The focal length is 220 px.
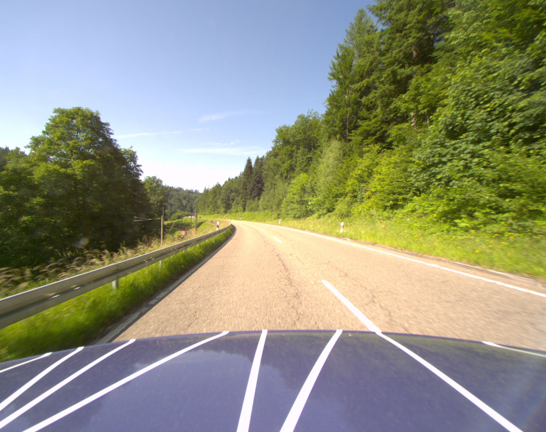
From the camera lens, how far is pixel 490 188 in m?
8.55

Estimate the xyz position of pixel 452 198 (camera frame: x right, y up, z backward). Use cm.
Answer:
(728, 68, -925)

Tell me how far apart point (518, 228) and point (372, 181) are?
1256 centimetres

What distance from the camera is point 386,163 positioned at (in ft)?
55.7

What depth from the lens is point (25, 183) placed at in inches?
1034

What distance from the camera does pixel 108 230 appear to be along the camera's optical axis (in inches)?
1394

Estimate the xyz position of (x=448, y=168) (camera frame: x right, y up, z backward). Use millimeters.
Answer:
(7360, 1961, -9607)

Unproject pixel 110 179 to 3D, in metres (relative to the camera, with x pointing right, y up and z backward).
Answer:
(-24.29, 5.41, -32.07)

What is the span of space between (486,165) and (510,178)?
2386 millimetres

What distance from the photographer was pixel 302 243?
13219mm

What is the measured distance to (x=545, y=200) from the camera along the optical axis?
7001mm

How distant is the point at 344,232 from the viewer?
566 inches

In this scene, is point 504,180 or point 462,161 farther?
point 462,161

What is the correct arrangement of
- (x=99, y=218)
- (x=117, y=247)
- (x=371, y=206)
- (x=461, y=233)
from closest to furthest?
(x=461, y=233), (x=371, y=206), (x=99, y=218), (x=117, y=247)

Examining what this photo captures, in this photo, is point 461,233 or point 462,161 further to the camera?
point 462,161

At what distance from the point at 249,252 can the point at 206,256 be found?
217 cm

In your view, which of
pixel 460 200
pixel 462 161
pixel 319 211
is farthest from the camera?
pixel 319 211

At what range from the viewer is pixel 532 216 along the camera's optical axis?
23.6 ft

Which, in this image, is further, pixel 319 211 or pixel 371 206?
pixel 319 211

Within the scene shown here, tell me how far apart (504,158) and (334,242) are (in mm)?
7629

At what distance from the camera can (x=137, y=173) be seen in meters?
56.3

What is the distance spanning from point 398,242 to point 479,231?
2619 mm

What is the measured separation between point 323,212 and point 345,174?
5.00m
